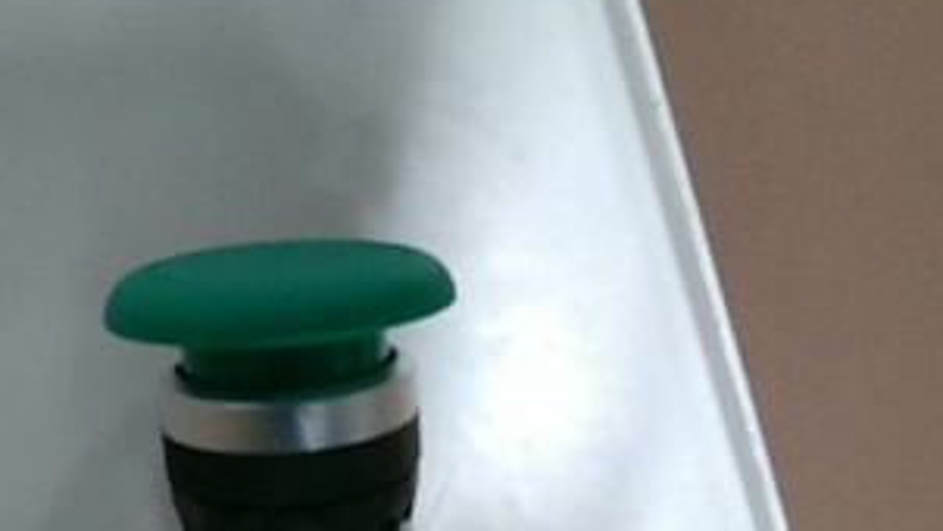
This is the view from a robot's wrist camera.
the green-capped button maximum length - 35 millimeters
distance from camera to the green-capped button - 127 millimeters
